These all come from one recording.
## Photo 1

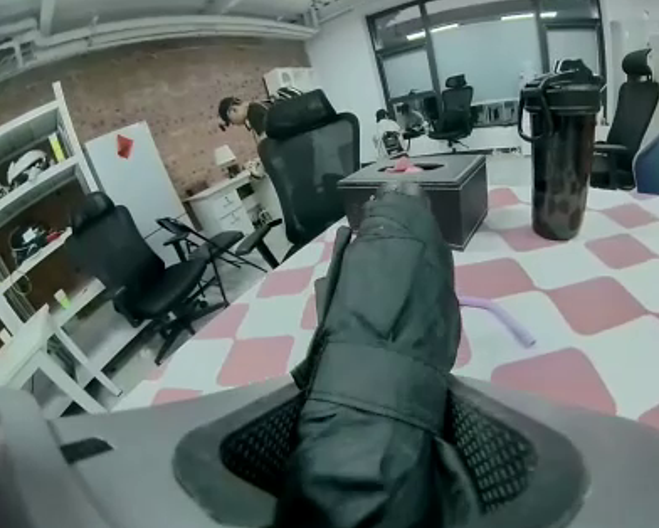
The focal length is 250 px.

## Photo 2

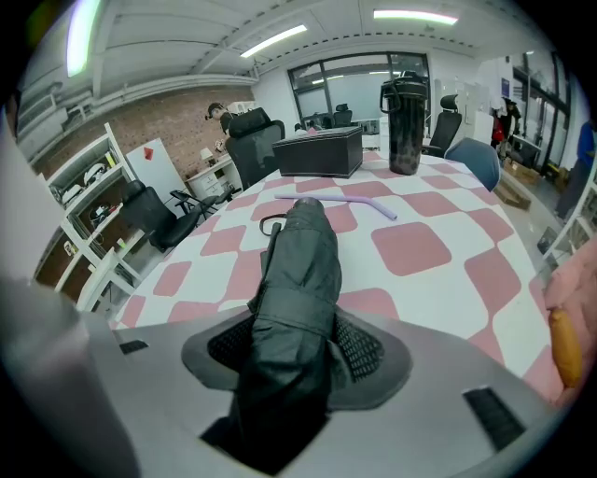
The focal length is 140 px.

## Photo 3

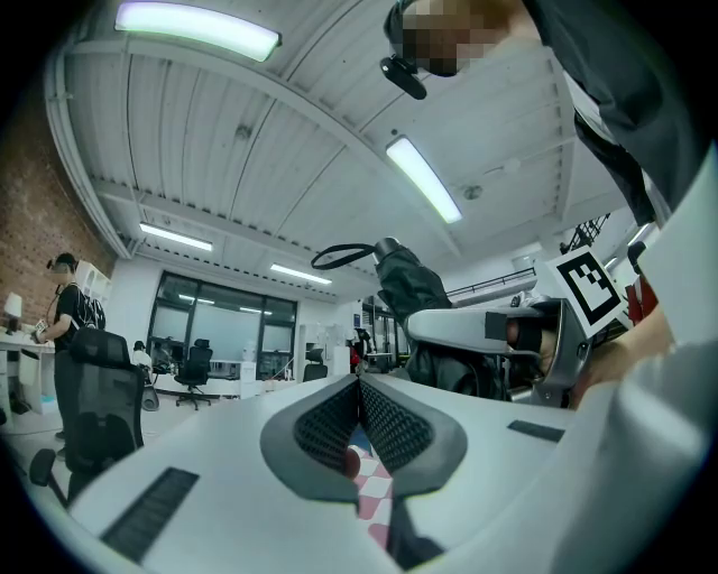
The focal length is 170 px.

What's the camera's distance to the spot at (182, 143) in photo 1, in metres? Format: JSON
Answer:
{"estimate_m": 2.62}
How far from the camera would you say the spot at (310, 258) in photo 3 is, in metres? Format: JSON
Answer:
{"estimate_m": 2.93}
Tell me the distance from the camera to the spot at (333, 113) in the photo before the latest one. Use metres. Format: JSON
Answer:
{"estimate_m": 3.05}
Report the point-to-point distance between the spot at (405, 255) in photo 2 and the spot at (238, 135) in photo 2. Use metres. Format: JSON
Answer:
{"estimate_m": 1.37}
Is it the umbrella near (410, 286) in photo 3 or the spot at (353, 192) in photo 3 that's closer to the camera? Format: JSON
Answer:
{"estimate": "umbrella near (410, 286) in photo 3"}
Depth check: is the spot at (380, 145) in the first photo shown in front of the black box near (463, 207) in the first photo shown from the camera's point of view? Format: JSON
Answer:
{"estimate": false}
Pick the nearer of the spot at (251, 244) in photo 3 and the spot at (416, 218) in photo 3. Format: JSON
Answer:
{"estimate": "spot at (416, 218) in photo 3"}
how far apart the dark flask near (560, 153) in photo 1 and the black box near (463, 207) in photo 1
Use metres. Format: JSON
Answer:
{"estimate_m": 0.13}
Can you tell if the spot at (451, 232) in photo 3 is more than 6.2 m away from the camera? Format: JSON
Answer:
{"estimate": false}
